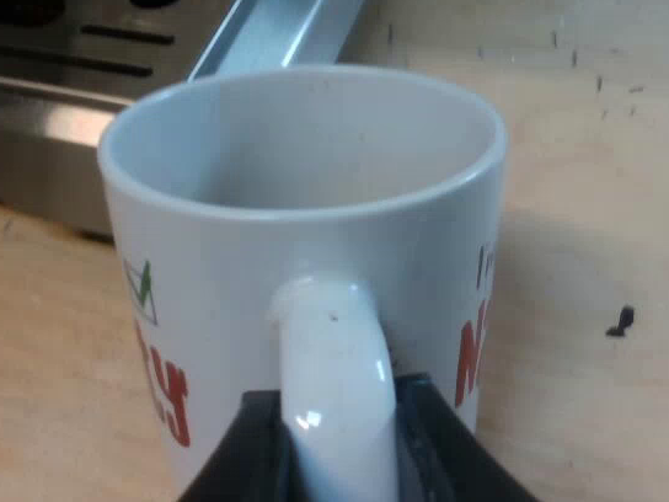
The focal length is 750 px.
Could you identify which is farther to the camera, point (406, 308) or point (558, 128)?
point (558, 128)

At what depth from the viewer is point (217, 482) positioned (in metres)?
0.082

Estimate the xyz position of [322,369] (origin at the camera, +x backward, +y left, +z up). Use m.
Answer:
(-0.105, 0.002, -0.017)

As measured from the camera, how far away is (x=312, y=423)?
98 millimetres

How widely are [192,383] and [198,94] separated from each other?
0.069m

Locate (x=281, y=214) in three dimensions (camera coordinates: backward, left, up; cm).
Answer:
(-12.6, 0.9, 0.6)

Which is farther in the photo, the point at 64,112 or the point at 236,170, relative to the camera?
the point at 64,112

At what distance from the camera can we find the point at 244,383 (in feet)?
0.463

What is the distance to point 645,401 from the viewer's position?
0.222 meters

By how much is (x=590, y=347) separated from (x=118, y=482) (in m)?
0.148

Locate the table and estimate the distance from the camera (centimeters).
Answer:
[614,212], 26.5 centimeters

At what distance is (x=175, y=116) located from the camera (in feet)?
0.573

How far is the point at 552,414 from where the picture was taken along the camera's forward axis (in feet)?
0.726

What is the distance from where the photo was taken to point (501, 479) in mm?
80

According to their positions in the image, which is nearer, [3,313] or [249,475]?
[249,475]

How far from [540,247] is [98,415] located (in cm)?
15.4

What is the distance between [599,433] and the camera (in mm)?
217

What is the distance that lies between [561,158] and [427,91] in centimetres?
12.1
